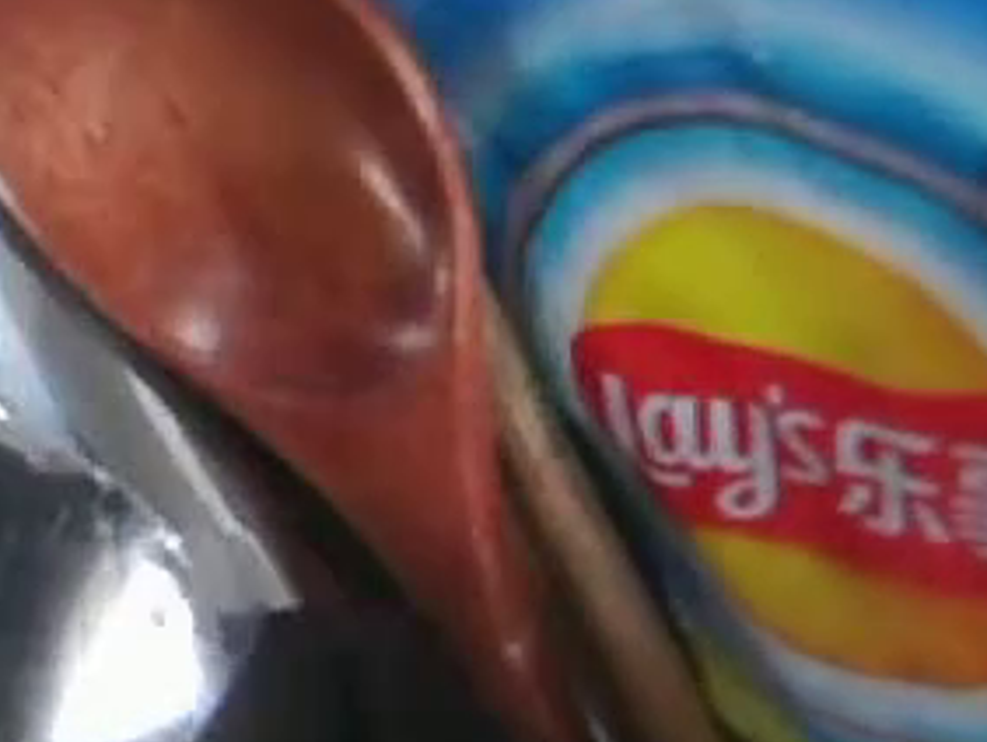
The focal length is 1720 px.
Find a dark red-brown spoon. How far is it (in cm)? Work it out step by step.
Position in the image: (201, 131)
Endpoints: (198, 384), (454, 145)
Apparent size = sqrt((454 - 198)**2 + (384 - 145)**2) = 350 px
Actual size ~ 2.5 cm
Distance = focal length * actual size / apparent size = 1720 * 2.5 / 350 = 12.3 cm
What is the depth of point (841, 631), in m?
0.128
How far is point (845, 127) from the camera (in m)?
0.103
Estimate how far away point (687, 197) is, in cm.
11.5
